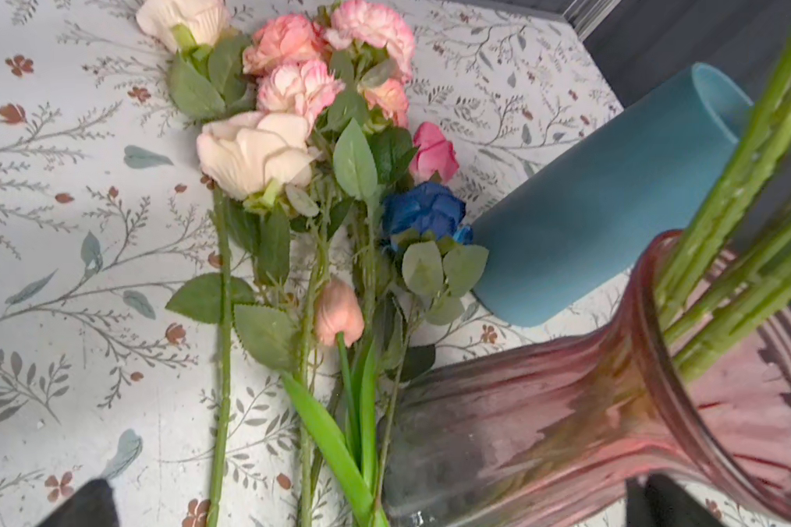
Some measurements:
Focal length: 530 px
Ignoring sideways offset, the loose flowers located at (x=299, y=125) are ahead of the fingertips along the approach axis by 27.6 cm.
Along the tool axis, the blue cylinder located at (x=597, y=206) sits beyond the tool tip by 23.6 cm.
In the gripper's forward direction, the gap from the tips to the dark blue rose located at (x=423, y=210) measures 26.4 cm.
